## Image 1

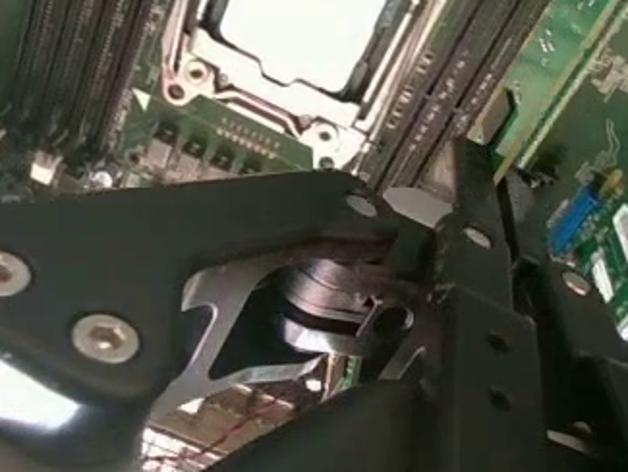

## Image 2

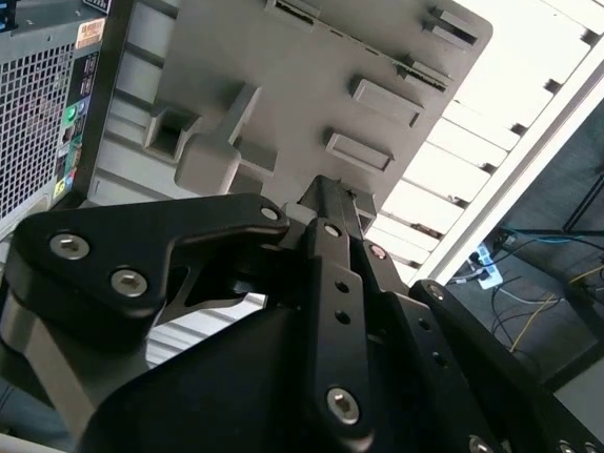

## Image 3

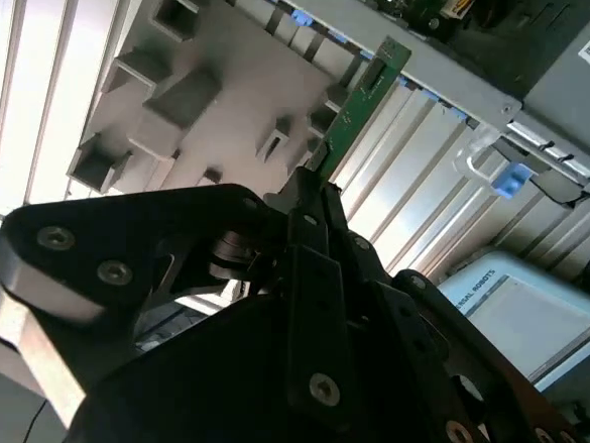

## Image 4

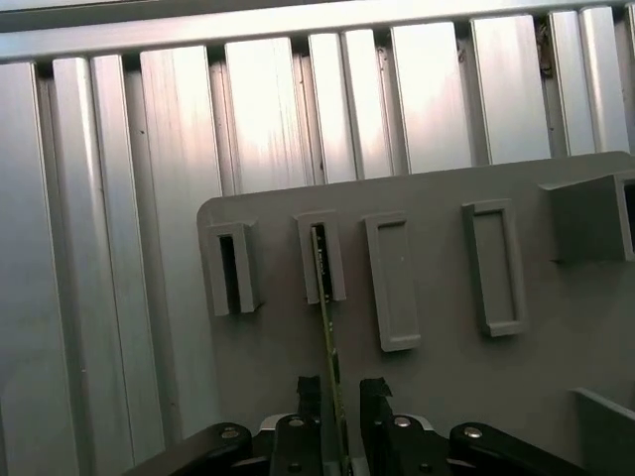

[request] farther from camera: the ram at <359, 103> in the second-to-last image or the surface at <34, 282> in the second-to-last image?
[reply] the ram at <359, 103> in the second-to-last image
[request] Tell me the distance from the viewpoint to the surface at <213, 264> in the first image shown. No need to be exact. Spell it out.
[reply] ten centimetres
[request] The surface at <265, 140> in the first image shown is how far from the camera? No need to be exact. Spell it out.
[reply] twenty-seven centimetres
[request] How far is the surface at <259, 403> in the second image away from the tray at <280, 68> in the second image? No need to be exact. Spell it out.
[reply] thirty centimetres
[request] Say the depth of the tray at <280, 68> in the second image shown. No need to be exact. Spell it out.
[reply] thirty-two centimetres
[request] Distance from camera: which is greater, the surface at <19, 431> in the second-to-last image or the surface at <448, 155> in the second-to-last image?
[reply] the surface at <19, 431> in the second-to-last image
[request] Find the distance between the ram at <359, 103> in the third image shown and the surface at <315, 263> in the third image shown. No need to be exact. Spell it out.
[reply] nine centimetres
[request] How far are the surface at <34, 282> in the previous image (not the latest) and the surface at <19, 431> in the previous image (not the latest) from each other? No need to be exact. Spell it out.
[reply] one hundred eighty-five centimetres
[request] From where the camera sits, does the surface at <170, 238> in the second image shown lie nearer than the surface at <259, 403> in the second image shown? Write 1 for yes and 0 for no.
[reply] 0
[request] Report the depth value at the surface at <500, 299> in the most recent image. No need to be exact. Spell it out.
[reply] seventeen centimetres
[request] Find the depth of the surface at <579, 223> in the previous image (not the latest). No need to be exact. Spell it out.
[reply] forty-three centimetres
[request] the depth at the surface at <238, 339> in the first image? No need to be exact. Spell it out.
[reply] eleven centimetres
